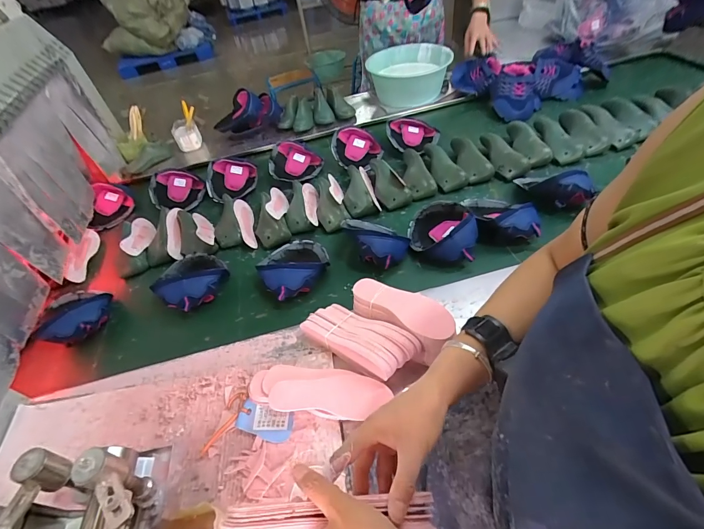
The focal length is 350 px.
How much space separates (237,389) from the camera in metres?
0.60

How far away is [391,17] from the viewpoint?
1530 millimetres

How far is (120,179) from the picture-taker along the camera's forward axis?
1237 mm

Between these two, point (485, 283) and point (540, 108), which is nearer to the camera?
point (485, 283)

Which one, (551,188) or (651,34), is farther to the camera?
(651,34)

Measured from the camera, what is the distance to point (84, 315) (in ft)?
2.48

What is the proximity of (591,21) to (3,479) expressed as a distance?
215.7cm

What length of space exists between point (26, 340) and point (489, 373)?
2.872ft

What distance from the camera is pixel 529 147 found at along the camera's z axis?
39.50 inches

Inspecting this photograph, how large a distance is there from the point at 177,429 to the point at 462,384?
476 millimetres

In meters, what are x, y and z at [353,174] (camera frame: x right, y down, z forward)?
(0.006, -0.259, 1.008)

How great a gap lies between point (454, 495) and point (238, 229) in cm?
75.9

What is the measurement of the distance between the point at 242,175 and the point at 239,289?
1.543 feet

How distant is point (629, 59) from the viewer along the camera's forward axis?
142.8 centimetres

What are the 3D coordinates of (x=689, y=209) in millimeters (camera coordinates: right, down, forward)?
(196, -32, 204)

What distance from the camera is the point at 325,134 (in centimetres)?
133.1

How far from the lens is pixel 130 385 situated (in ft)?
2.12

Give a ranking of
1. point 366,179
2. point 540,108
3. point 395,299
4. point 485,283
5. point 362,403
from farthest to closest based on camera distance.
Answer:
1. point 540,108
2. point 366,179
3. point 485,283
4. point 395,299
5. point 362,403

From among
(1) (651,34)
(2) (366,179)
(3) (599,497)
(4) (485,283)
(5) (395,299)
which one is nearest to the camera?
(3) (599,497)

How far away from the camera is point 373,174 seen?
3.612 feet

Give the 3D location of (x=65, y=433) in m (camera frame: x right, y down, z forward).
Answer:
(-0.481, 0.283, 0.590)

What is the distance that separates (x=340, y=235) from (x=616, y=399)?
749 millimetres

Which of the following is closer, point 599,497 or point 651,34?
point 599,497
